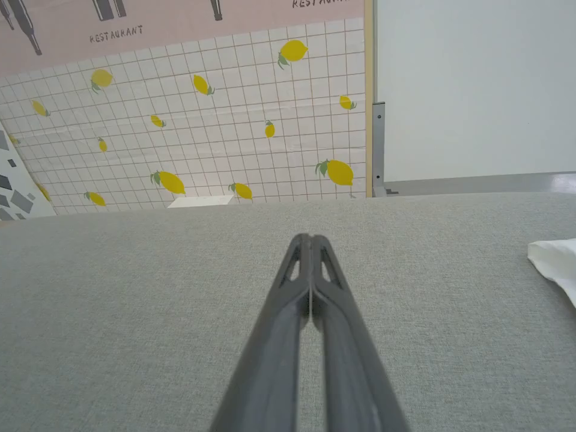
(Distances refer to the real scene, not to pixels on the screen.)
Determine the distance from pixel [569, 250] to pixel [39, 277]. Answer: 56.5 cm
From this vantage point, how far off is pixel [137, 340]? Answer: 24.9 cm
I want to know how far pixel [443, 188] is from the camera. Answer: 106.3 cm
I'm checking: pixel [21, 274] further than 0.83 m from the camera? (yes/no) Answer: No
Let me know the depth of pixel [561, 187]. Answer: 97.3 cm
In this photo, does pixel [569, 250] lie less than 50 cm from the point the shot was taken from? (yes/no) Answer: Yes
